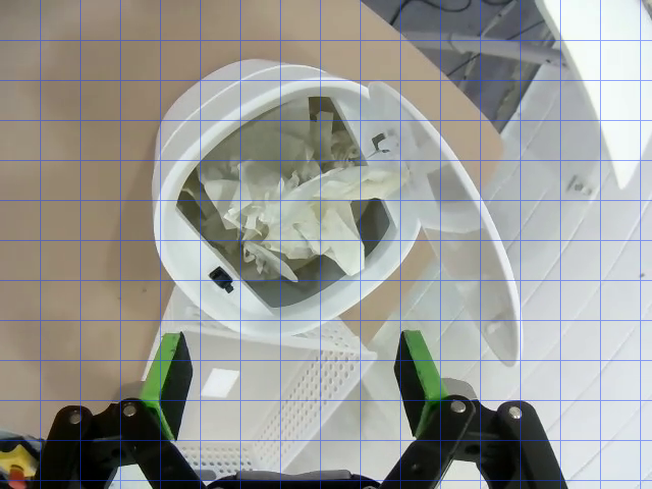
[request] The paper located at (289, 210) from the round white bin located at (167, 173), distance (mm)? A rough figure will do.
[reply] approx 64 millimeters
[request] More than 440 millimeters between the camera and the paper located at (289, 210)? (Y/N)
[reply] N
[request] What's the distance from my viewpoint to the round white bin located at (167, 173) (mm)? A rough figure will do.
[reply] It's about 138 millimeters away.
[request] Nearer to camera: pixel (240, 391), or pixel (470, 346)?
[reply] Pixel (240, 391) sits closer.
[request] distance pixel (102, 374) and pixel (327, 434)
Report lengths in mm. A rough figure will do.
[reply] Around 1679 millimeters.
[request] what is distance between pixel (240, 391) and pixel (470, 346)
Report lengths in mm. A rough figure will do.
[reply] Best guess: 1148 millimeters.
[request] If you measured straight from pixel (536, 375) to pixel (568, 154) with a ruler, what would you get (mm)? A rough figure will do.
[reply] Best guess: 856 millimeters.
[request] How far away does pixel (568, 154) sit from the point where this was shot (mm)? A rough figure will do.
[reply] Somewhere near 1206 millimeters.
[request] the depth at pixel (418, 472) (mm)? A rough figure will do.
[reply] Close to 73 millimeters.
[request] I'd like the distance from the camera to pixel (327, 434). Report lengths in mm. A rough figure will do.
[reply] Estimated at 1780 millimeters.
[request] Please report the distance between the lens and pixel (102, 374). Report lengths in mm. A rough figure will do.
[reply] 331 millimeters.
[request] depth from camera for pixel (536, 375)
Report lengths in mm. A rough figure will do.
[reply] Maybe 1116 millimeters.
